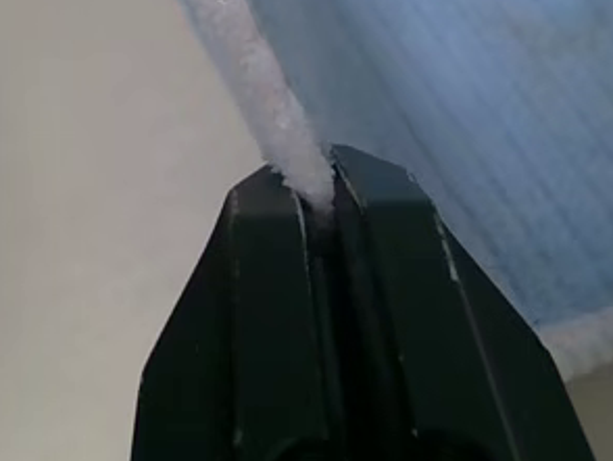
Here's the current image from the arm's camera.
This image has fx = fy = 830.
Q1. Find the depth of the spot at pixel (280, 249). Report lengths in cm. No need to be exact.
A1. 7

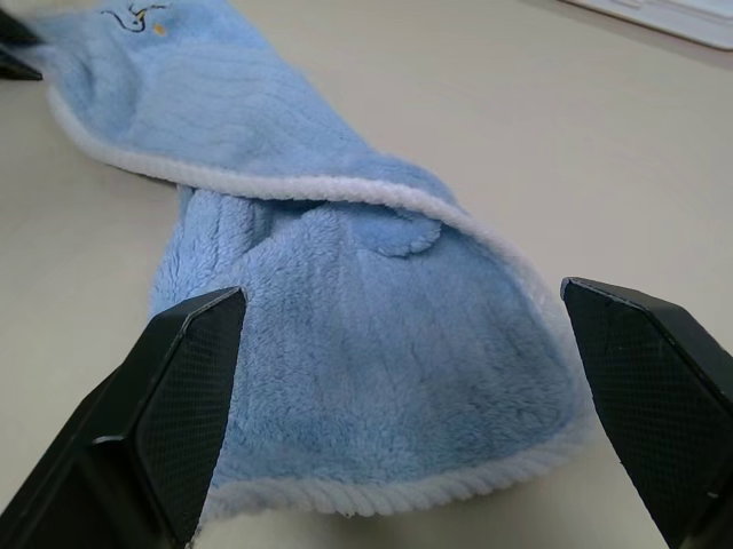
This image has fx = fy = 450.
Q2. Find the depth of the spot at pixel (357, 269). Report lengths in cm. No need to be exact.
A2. 16

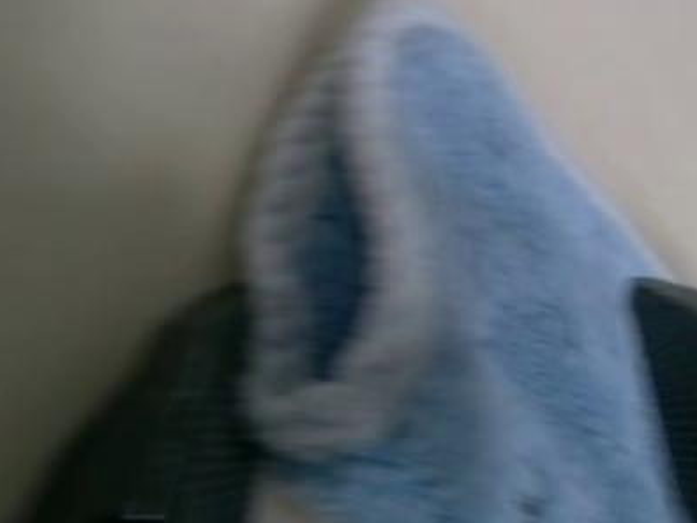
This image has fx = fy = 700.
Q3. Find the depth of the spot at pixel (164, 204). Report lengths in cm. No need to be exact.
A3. 9

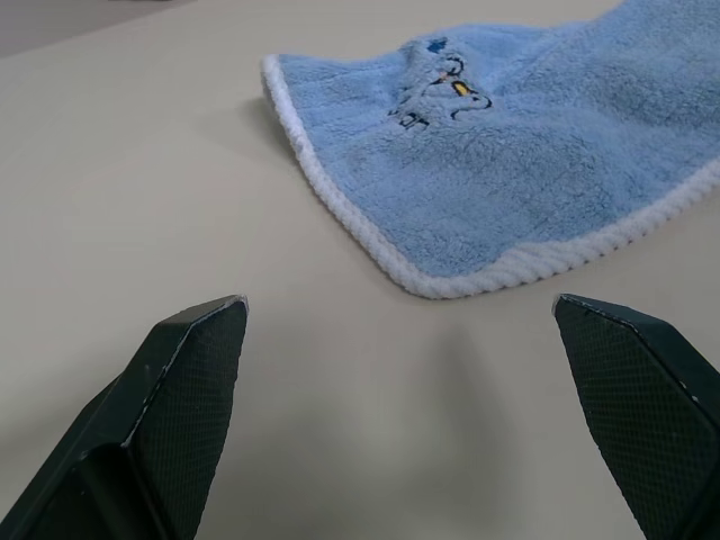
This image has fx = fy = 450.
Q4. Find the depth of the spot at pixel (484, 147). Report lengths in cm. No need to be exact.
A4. 19

